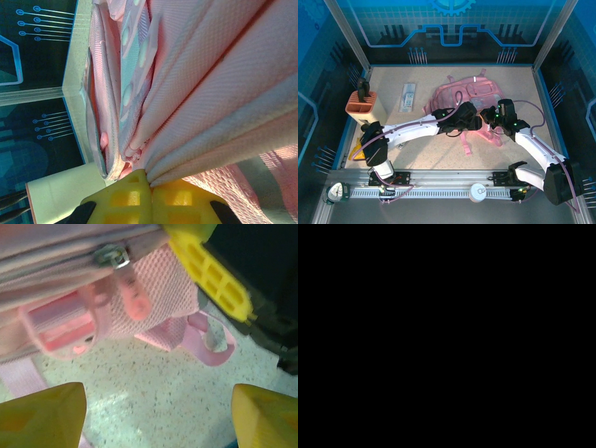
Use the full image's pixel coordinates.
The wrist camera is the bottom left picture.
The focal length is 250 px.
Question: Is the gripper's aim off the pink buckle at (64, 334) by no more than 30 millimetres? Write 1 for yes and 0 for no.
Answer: 0

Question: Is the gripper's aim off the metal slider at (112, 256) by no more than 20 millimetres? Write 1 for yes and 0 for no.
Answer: 0

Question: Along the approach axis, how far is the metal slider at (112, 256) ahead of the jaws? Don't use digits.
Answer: Forty-five millimetres

